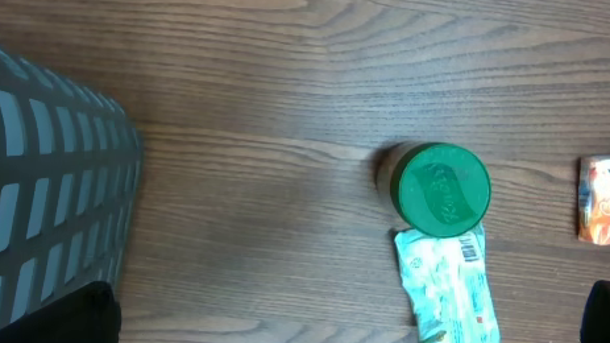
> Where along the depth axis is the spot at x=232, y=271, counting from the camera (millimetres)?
382
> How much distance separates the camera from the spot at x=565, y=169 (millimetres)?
374
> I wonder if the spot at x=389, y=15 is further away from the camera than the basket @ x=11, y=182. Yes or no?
Yes
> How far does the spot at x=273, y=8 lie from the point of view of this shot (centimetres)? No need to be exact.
36
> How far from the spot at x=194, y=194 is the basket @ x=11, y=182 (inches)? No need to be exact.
9
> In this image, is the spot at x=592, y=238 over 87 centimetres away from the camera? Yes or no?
No
